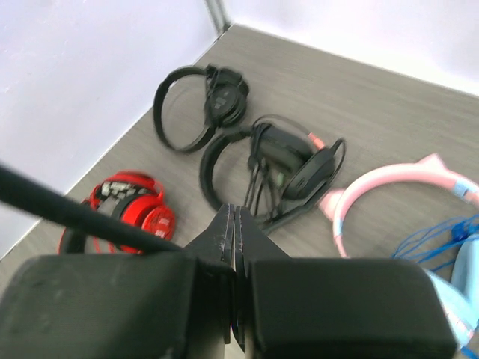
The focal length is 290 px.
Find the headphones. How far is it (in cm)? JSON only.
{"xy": [227, 86], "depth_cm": 47.7}
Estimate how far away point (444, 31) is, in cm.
39.6
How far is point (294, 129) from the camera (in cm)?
47.3
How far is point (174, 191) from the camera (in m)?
0.483
